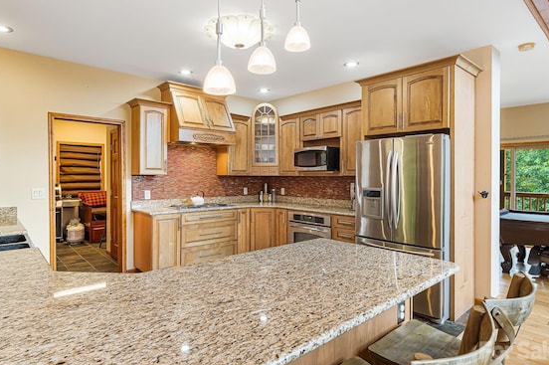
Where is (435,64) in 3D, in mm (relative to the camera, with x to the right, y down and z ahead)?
(1479, -1091, 3135)

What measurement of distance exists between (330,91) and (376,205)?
220 cm

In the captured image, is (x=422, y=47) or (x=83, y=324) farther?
(x=422, y=47)

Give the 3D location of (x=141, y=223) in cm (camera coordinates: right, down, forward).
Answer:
(-169, 52, 414)

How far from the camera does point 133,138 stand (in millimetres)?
4259

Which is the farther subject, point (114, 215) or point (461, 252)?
point (114, 215)

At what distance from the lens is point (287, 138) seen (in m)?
5.11

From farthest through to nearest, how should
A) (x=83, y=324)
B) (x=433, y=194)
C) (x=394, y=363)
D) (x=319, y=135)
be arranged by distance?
(x=319, y=135) → (x=433, y=194) → (x=394, y=363) → (x=83, y=324)

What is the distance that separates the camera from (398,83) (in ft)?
11.2

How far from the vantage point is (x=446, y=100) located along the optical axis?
10.1ft

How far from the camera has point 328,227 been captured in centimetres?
414

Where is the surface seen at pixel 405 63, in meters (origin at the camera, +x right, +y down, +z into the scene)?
(1.52, -1.39, 3.94)

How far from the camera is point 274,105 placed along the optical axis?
224 inches

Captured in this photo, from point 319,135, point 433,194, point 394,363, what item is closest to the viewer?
point 394,363

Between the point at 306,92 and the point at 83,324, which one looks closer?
the point at 83,324

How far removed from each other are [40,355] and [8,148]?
365 centimetres

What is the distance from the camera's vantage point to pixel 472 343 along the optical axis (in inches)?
38.3

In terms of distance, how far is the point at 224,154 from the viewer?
16.8 ft

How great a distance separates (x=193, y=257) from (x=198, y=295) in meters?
3.37

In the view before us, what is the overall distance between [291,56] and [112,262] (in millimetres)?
3924

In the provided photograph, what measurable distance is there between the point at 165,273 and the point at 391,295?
0.85m

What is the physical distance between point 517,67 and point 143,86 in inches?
182

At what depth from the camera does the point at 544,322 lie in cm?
310
